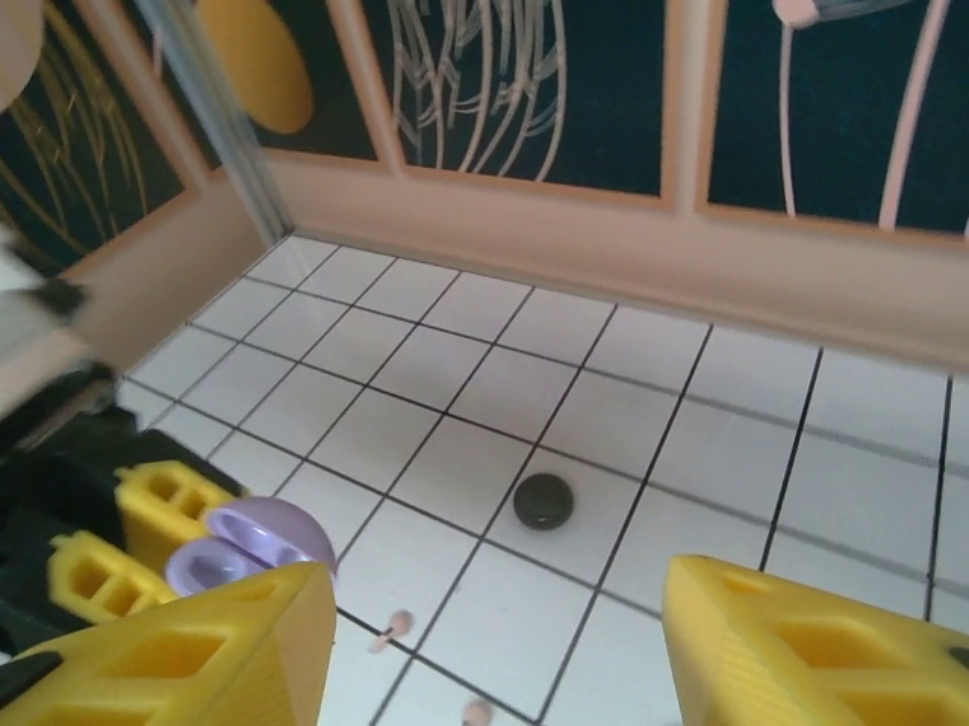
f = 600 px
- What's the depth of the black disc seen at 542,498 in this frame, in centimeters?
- 47.9 cm
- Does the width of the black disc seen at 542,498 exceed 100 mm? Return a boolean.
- False
